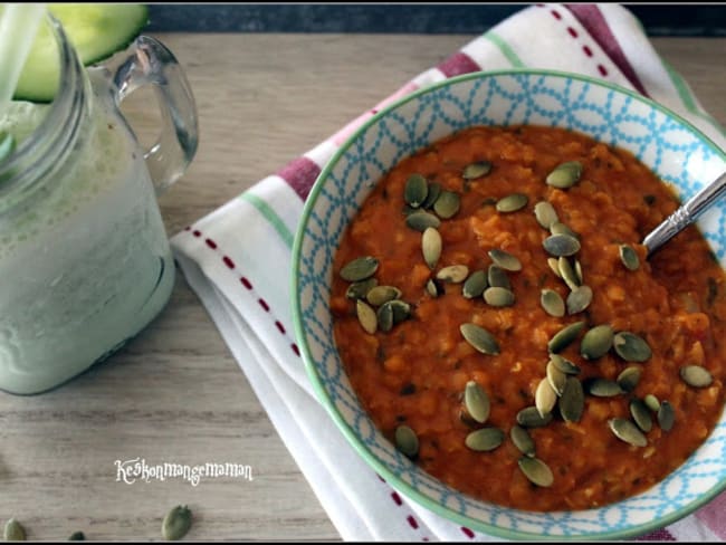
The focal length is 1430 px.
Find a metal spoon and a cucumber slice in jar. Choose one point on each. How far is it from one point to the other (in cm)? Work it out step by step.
Metal spoon: pixel (685, 214), depth ≈ 42.7 cm
Cucumber slice in jar: pixel (86, 40), depth ≈ 39.9 cm
Gap across the image ≈ 18.0 cm
Depth gap = 42.7 - 39.9 = 2.8 cm
Total distance = √(gap across the image² + depth gap²) = √(18.0² + 2.8²) = 18.2 cm
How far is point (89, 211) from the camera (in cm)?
40.3
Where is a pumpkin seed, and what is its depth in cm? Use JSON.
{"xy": [572, 400], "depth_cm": 40.4}
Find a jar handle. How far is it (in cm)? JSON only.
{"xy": [170, 104], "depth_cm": 44.6}
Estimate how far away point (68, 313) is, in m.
0.42
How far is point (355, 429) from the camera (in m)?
0.40
